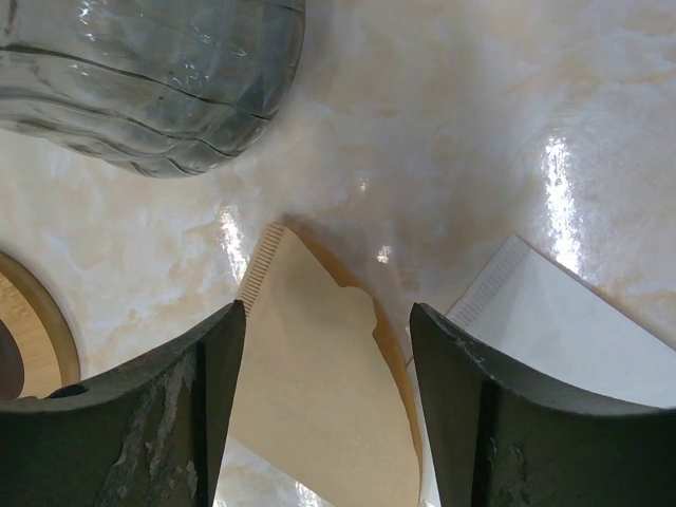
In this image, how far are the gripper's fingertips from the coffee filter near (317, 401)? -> ~2.2 in
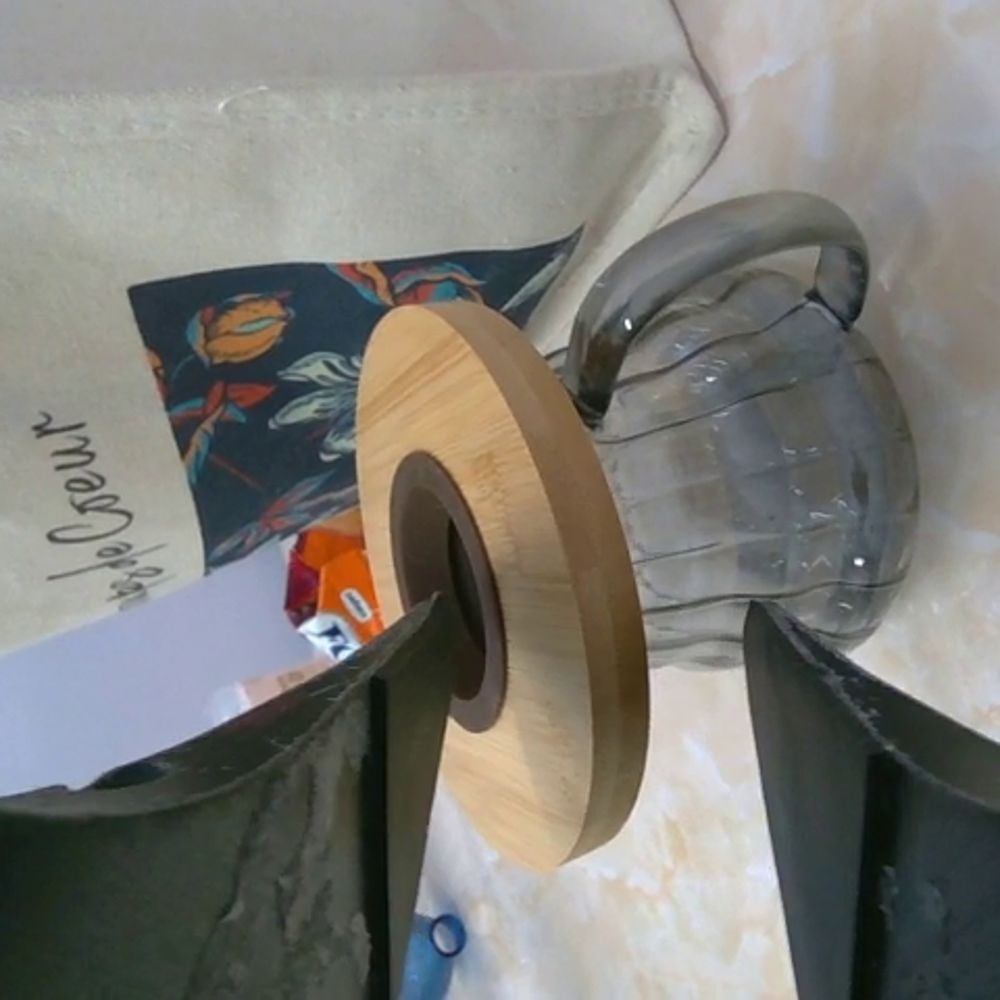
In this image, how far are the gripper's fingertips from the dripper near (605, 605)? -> ~1.0 in
